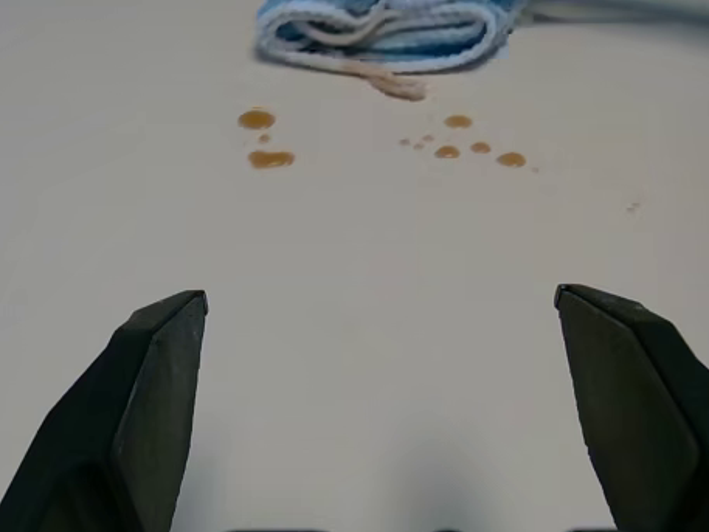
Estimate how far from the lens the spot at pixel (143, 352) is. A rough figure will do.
4 in or so.

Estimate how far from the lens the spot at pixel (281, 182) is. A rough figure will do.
12 in or so.

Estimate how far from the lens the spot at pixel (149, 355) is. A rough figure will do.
4 in or so.

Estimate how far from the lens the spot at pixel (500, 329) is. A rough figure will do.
10 in or so.

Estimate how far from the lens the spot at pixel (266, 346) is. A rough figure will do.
9 in or so.

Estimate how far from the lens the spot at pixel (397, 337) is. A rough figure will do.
9 in or so.

